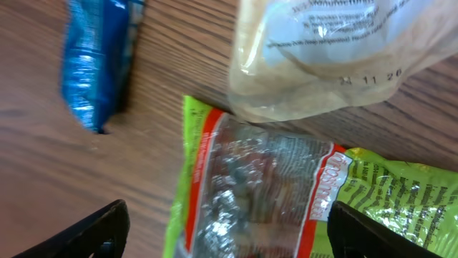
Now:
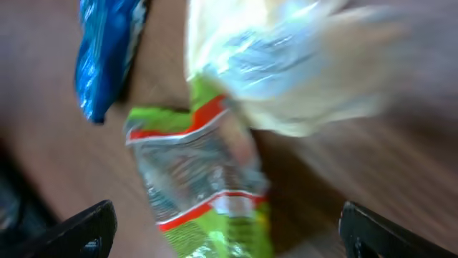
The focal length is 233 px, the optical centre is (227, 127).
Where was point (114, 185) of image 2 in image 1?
hidden
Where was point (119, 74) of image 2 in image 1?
[121, 70]
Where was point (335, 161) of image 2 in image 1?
[407, 100]
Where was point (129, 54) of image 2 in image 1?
[131, 46]
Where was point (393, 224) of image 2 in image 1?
on the gripper
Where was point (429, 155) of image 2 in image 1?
out of view
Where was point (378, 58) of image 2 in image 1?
out of view
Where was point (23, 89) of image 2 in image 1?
out of view
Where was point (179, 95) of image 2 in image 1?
[203, 80]
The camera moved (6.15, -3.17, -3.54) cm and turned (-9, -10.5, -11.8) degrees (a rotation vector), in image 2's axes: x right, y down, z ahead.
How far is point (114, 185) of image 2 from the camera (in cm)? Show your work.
Match in image 1: hidden, so can't triangulate
Depth by eye ≈ 26.4 cm
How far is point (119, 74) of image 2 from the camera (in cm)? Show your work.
Match in image 1: (121, 70)
Lens distortion: small
With the camera's turn undone = (121, 70) rotated by (9, 10.5, 11.8) degrees = (182, 18)
Disparity in x = 182 - 119 = 63 px
Pixels from centre = 182 - 227 = -45 px
Depth = (focal length * move right - pixels from centre * move ahead) / disparity = (233 * 6.15 - (-45) * (-3.54)) / 63 = (1432.95 - 159.3) / 63 = 1273.65 / 63 = 20.2 cm
